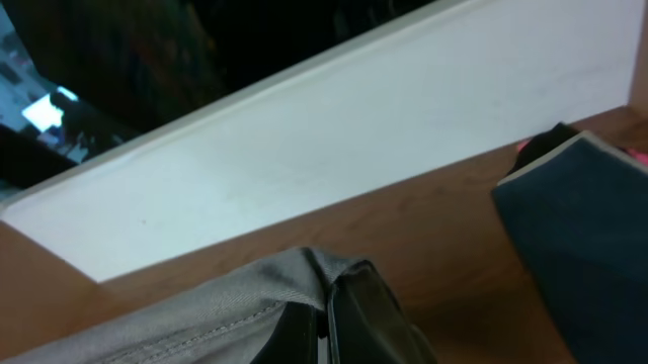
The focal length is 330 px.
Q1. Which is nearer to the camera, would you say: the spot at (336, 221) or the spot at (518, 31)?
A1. It's the spot at (518, 31).

